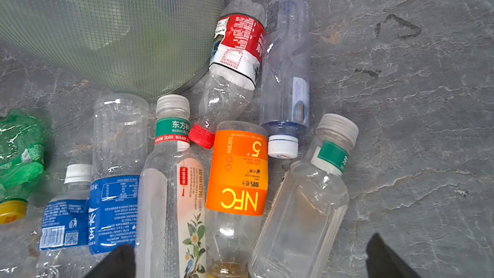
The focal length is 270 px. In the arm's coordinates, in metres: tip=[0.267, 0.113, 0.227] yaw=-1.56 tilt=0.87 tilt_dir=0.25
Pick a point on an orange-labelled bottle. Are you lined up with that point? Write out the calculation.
Orange-labelled bottle: at (238, 176)
Where the gripper would land if lowered vertically: (298, 233)
Gap right in the picture ≈ -0.054 m
Gap up in the picture ≈ 0.048 m
Picture right, in the arm's axes = (cos(yaw), sin(yaw)) = (cos(-1.56), sin(-1.56)) = (0.011, -1.000)
Picture up, in the arm's axes = (-sin(yaw), cos(yaw)) = (1.000, 0.011)
Move = gap right × picture right + gap up × picture up = -0.054 × (0.011, -1.000) + 0.048 × (1.000, 0.011) = (0.047, 0.055) m
Target = tip + move = (0.267, 0.113) + (0.047, 0.055) = (0.314, 0.168) m
Length of the move = √(0.047² + 0.055²) = 0.072 m
Lined up (within 0.02 m)? 0.072 ≥ 0.02, so no
